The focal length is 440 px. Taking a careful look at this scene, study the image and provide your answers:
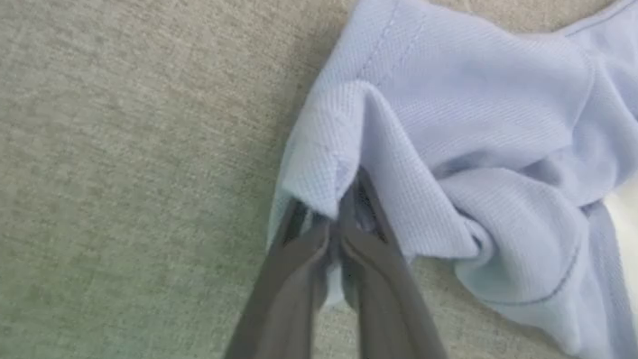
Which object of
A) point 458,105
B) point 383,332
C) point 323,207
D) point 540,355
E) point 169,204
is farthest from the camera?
point 540,355

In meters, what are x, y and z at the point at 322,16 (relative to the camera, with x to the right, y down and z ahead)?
(0.001, -0.049, 0.129)

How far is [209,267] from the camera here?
116 millimetres

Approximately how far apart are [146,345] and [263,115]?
6.5 centimetres

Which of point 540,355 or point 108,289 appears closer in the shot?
point 108,289

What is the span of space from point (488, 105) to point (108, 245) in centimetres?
11.7

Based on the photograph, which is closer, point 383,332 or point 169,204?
point 383,332

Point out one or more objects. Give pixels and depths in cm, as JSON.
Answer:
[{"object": "garment", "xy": [465, 134], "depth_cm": 13.7}]

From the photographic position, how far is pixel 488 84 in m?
0.137

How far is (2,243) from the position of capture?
9.6 cm

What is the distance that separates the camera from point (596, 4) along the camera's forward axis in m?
0.201

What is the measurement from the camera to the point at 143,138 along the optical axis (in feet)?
0.353

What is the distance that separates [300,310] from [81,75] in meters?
0.076

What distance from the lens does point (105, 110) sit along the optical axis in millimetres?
104

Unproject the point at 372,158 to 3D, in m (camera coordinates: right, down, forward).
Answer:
(0.013, -0.006, 0.111)

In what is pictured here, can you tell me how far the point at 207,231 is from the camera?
0.377ft

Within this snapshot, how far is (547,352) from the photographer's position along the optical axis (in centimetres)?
17.4

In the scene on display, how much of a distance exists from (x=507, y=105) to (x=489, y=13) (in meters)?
0.043
